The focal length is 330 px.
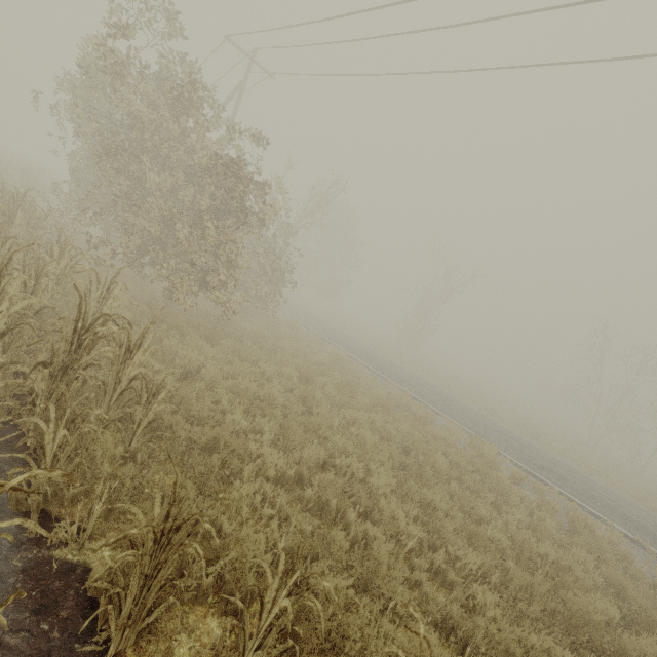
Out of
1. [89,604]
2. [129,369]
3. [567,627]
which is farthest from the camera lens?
[567,627]

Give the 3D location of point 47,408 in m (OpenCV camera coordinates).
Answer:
(-3.19, 0.90, 3.73)

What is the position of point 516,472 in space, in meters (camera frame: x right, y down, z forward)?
(5.74, 4.39, 10.01)

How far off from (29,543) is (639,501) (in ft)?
76.7

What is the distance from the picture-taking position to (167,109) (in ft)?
29.3

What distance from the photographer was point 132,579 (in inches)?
87.4

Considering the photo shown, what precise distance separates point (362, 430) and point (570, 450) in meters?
21.9

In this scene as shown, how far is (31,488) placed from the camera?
10.00 feet

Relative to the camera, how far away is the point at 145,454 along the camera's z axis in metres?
4.14

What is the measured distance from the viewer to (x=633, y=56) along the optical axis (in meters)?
7.48

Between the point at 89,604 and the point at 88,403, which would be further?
the point at 88,403

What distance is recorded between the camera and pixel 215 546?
309cm

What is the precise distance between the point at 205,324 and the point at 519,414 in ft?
88.6

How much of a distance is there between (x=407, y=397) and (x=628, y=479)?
699 inches

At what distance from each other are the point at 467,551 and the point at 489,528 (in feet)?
6.88

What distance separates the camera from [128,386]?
395 cm

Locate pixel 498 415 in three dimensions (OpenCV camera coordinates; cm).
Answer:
(1160, 592, 2242)

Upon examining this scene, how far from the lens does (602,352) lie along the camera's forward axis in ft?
98.1

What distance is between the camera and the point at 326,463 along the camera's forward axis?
6070 mm

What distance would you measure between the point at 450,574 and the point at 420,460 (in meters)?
2.95

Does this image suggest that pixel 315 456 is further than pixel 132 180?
No

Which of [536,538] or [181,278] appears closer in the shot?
[536,538]

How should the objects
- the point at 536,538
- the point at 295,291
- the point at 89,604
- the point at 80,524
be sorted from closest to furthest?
the point at 89,604 < the point at 80,524 < the point at 536,538 < the point at 295,291
